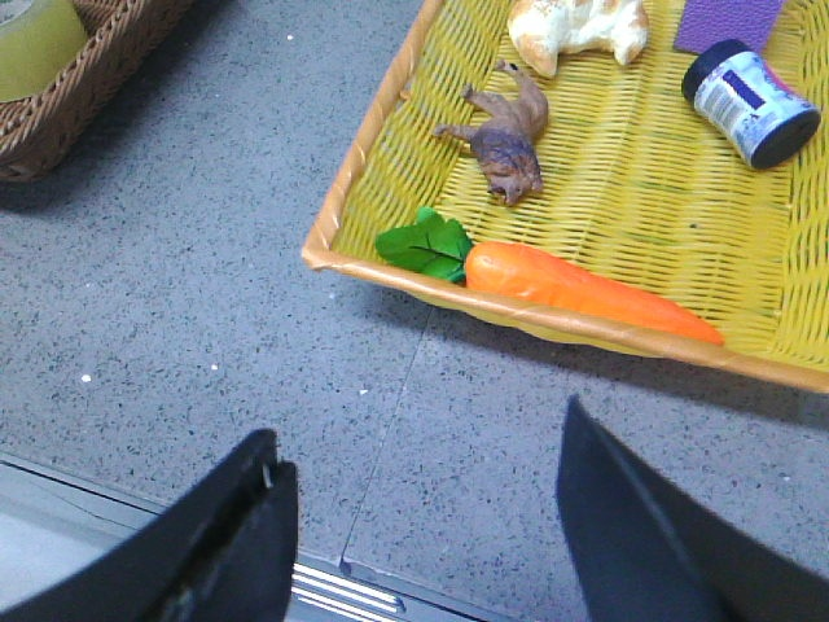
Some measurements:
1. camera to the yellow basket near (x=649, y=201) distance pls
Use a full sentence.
Seen from the camera, the yellow basket near (x=649, y=201) lies at a depth of 406 mm.
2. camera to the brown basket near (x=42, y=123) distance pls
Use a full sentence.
Seen from the camera, the brown basket near (x=42, y=123) lies at a depth of 396 mm.
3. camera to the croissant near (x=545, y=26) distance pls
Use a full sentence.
Seen from the camera, the croissant near (x=545, y=26) lies at a depth of 443 mm.
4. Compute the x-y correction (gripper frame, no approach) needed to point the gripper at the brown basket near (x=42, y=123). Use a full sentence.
To point right at the brown basket near (x=42, y=123), I need to shift 232 mm to the left and 31 mm up.
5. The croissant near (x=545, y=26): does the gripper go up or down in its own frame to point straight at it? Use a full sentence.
In the gripper frame, pointing straight at the croissant near (x=545, y=26) requires the gripper to move up.
